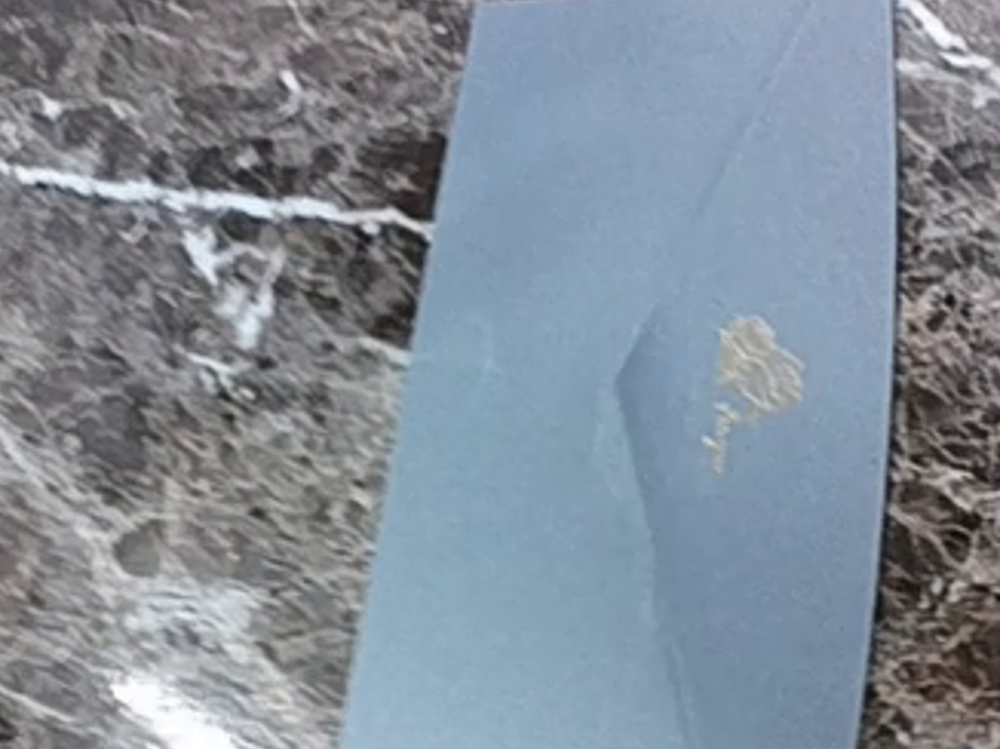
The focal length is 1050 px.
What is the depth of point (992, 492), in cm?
19.2
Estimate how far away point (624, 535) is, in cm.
21.6
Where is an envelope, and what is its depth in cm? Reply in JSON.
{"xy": [611, 679], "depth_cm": 20.9}
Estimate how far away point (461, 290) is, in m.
0.24
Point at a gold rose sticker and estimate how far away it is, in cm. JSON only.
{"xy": [762, 372], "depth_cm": 21.3}
